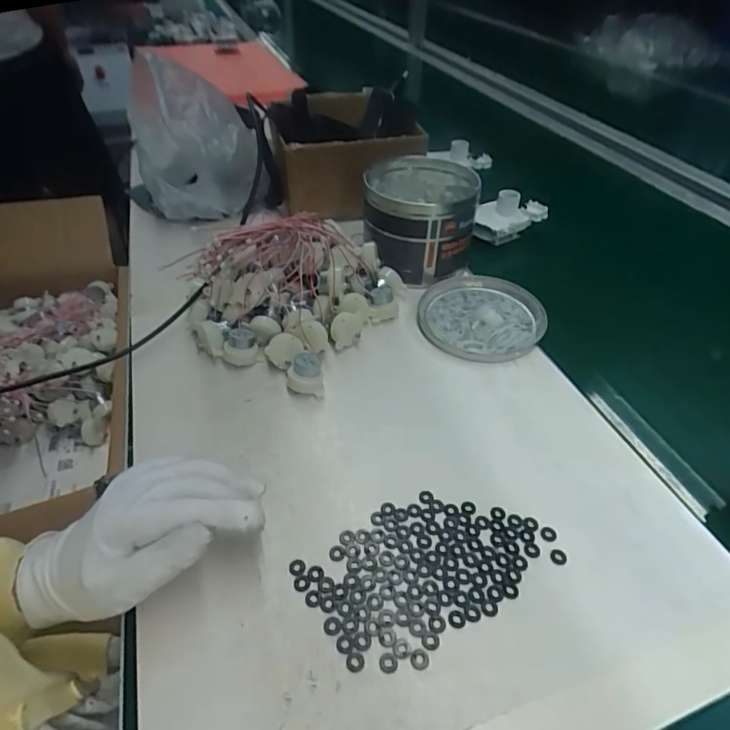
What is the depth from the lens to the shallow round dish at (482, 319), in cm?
51.8
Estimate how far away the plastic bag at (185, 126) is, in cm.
61.3
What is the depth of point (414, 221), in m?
0.516
